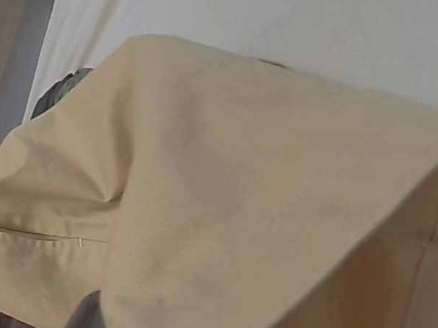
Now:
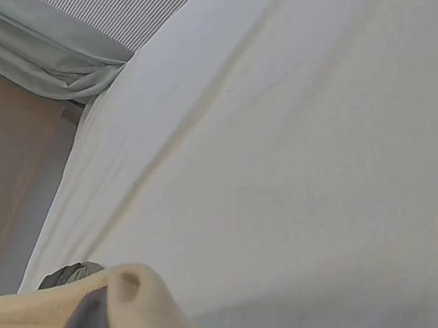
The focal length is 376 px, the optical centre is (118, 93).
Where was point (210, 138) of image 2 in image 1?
out of view
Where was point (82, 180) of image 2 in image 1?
[71, 5]
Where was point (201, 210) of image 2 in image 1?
out of view
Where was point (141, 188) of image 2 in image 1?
out of view
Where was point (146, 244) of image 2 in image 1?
[139, 24]
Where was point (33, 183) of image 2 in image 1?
[23, 26]
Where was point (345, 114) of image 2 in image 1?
out of view
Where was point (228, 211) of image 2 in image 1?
out of view
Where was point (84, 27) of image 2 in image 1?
out of view
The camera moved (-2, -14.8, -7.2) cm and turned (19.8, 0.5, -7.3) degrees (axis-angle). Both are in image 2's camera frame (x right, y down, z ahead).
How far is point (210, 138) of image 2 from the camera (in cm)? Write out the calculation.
Match in image 1: out of view, so can't triangulate
Estimated depth ≈ 56.5 cm
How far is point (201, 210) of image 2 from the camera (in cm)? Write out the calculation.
Match in image 1: out of view, so can't triangulate
Estimated depth ≈ 48.2 cm
